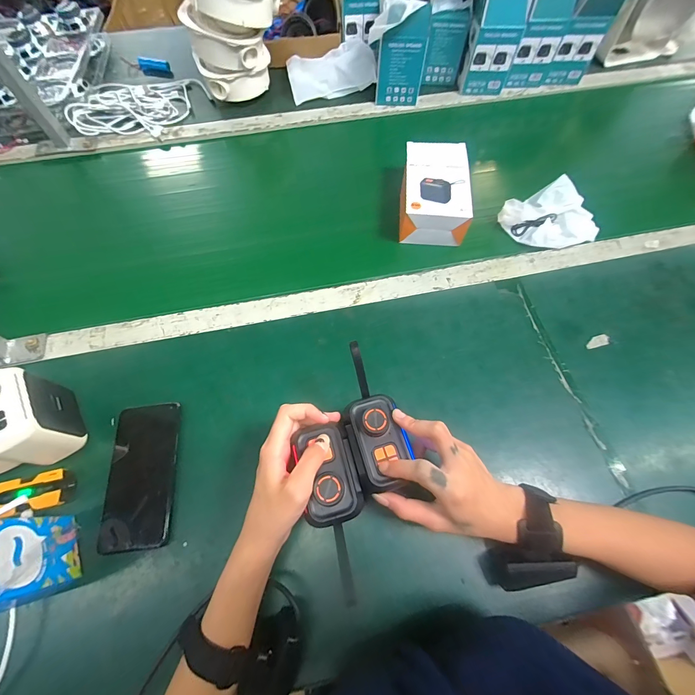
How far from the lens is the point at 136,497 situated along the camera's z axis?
36.6 centimetres

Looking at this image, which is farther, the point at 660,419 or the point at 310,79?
the point at 310,79

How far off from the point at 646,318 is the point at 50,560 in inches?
30.77

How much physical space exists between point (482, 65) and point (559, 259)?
0.462 m

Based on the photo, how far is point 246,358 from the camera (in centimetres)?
43.9

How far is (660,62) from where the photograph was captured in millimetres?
794

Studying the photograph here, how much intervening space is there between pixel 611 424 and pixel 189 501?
51.0 cm

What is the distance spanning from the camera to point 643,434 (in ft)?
1.296

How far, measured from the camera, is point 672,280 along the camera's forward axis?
1.636ft

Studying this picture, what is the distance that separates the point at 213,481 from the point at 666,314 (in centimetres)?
66.5

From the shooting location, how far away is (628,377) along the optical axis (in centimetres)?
43.2

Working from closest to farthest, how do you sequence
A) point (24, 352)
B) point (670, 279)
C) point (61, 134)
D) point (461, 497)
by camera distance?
point (461, 497), point (24, 352), point (670, 279), point (61, 134)

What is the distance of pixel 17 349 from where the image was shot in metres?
0.448

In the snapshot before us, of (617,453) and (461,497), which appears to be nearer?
(461,497)

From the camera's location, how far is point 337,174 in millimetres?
766

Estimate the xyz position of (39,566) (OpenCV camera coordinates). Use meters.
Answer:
(-0.282, 0.201, 0.297)

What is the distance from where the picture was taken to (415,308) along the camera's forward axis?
47.4cm

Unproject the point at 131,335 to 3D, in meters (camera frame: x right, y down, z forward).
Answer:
(-0.303, -0.017, 0.457)

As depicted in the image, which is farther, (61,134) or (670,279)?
(61,134)

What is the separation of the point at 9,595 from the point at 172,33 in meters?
1.146

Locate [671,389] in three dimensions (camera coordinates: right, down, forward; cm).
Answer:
(42.9, 5.5, 43.0)

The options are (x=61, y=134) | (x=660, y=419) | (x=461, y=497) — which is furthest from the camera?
(x=61, y=134)

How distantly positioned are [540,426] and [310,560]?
30.9 centimetres
